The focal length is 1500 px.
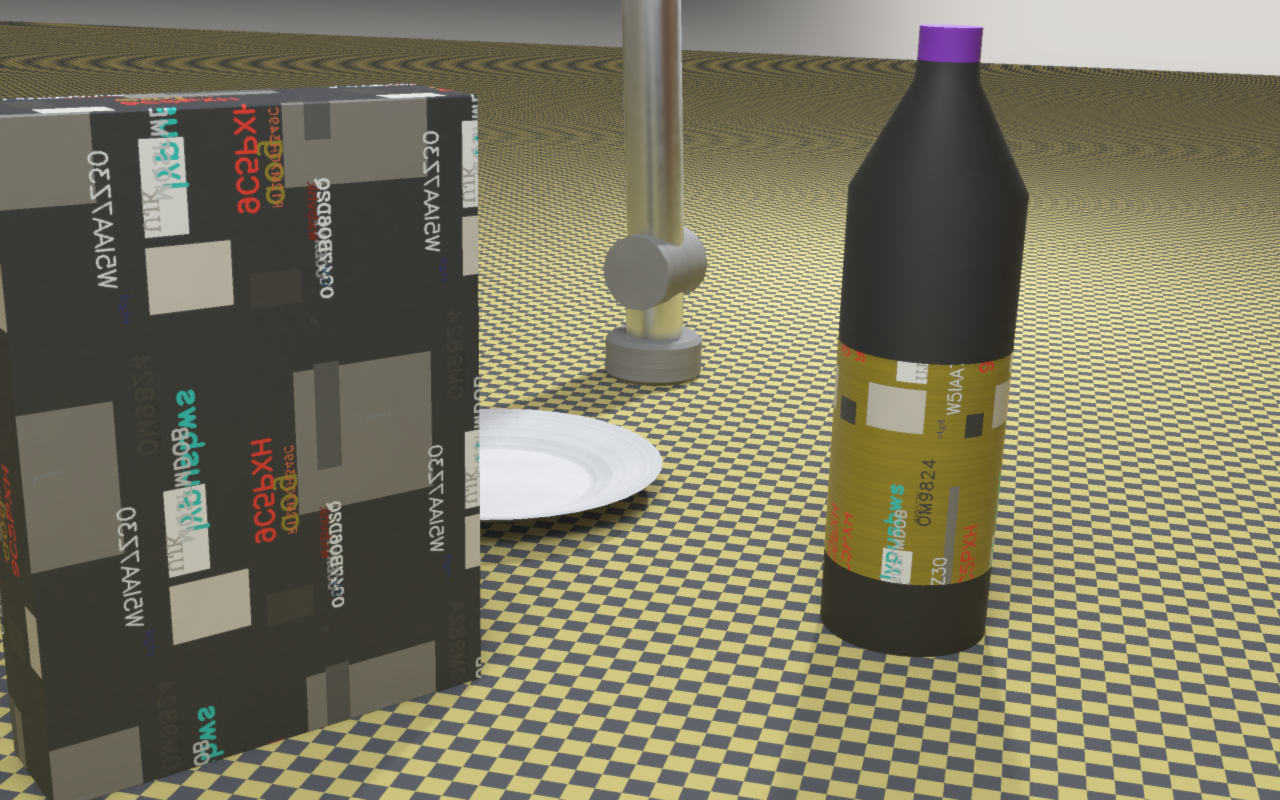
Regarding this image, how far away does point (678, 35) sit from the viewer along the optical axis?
1174 mm

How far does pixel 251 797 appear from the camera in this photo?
0.62m

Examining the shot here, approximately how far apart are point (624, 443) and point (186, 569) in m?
0.45

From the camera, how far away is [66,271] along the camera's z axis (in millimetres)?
560

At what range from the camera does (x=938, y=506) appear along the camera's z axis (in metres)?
0.74

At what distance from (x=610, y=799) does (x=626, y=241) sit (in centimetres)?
64.4

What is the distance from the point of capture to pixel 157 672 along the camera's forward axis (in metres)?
0.62

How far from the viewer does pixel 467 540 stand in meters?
0.70

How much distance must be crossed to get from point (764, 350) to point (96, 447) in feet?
2.71

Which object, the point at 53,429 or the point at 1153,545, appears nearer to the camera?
the point at 53,429

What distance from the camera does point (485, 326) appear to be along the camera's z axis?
1.40m

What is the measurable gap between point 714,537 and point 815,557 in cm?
6.5

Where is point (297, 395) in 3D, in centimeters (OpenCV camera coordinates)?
(-14.4, -0.2, 63.1)

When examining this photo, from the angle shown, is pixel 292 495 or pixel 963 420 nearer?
pixel 292 495

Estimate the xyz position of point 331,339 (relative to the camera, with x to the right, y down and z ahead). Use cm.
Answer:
(-13.1, -2.6, 63.5)

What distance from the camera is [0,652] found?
0.74 m

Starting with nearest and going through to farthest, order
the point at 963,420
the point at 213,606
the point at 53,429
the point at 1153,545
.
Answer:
1. the point at 53,429
2. the point at 213,606
3. the point at 963,420
4. the point at 1153,545
